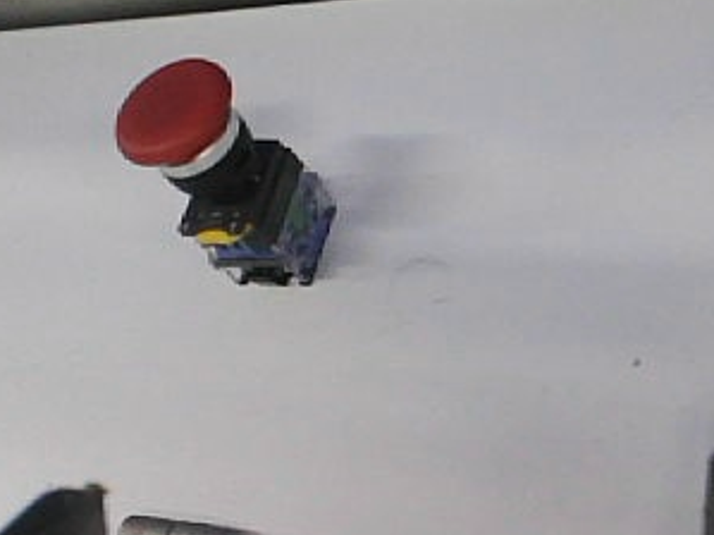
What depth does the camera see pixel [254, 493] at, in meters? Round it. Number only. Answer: 0.35
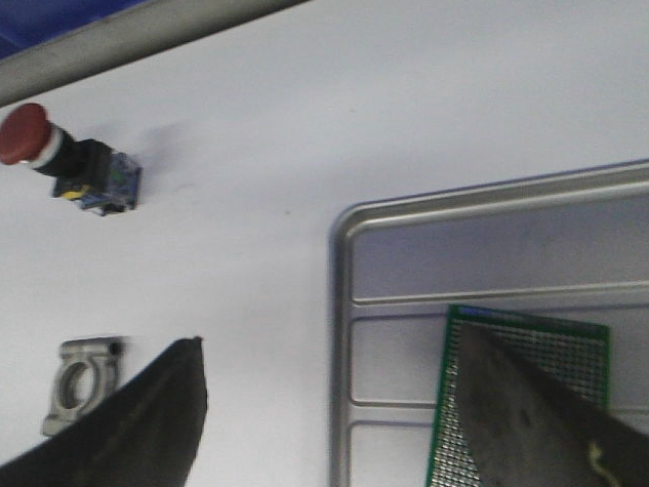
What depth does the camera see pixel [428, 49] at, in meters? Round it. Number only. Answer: 0.28
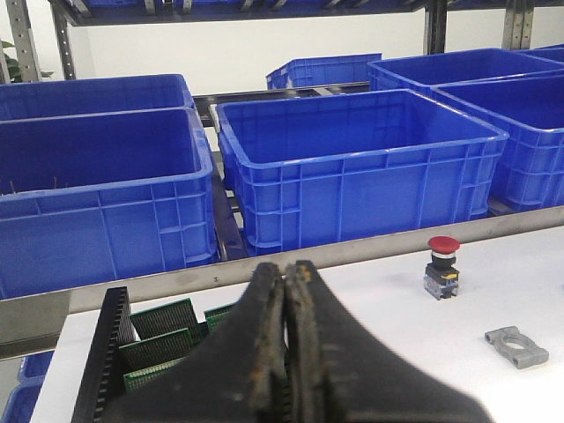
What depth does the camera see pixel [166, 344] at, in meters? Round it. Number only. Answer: 0.39
